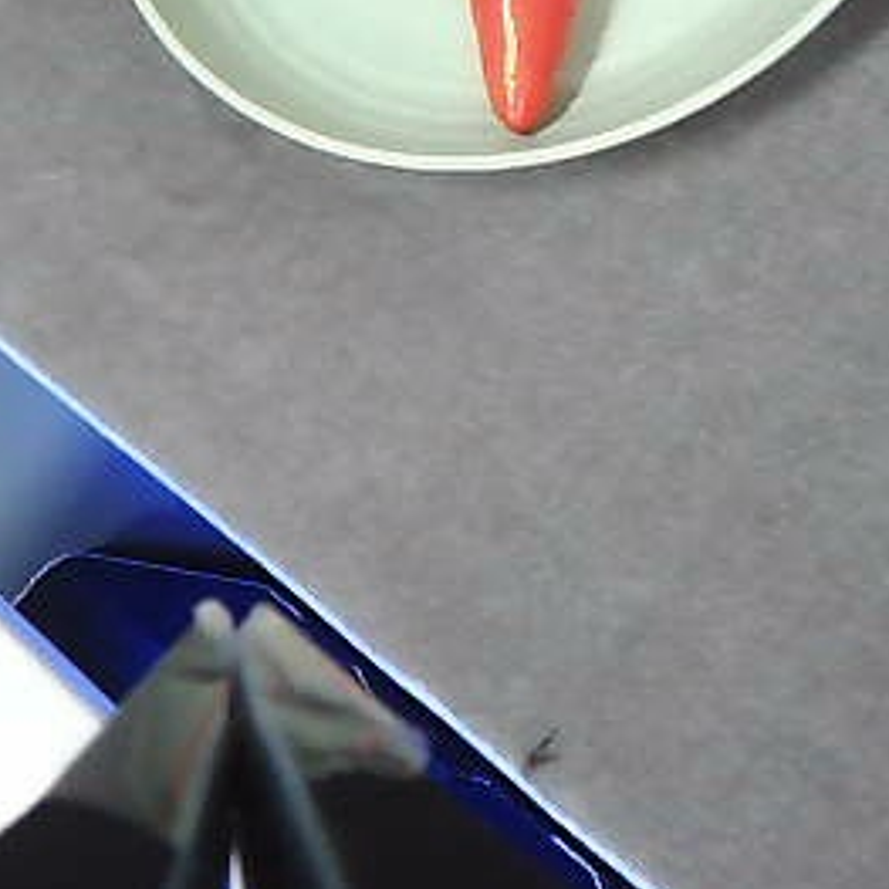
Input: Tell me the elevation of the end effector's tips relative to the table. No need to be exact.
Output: about 209 millimeters
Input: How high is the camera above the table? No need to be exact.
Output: about 340 millimeters
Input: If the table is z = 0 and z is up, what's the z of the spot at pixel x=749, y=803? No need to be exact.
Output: about 0 millimeters
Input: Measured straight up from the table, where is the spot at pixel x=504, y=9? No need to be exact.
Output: about 23 millimeters
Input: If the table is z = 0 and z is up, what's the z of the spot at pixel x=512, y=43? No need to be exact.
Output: about 22 millimeters
